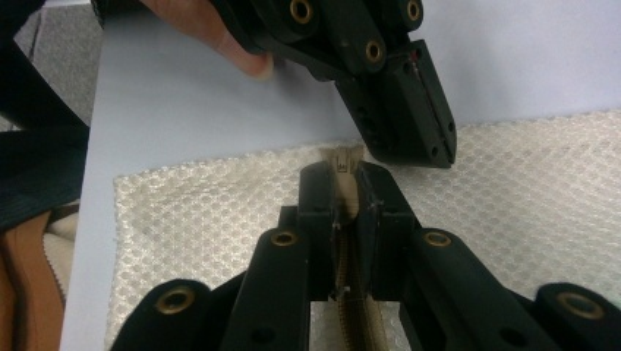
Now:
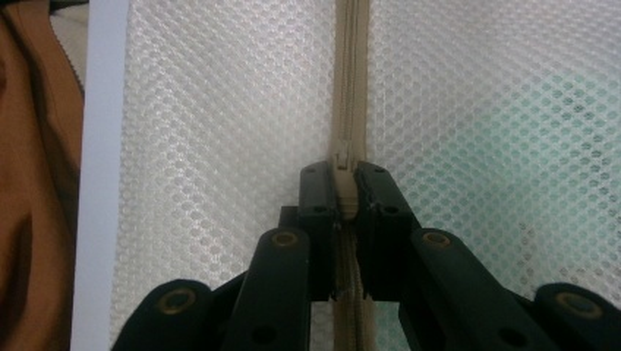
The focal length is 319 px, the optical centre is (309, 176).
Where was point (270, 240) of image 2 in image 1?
on the gripper
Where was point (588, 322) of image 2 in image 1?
on the gripper
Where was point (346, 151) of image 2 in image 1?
moved
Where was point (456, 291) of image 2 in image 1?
on the gripper
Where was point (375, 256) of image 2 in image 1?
on the gripper
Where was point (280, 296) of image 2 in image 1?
on the gripper
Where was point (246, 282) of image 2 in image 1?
on the gripper
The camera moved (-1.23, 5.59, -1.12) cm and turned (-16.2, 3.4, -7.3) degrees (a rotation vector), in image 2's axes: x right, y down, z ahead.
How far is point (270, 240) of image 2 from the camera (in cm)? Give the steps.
Match in image 1: it moves with the camera, so can't triangulate
Depth: about 7.0 cm
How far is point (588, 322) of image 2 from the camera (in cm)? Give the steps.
Match in image 1: it moves with the camera, so can't triangulate
Depth: about 5.1 cm
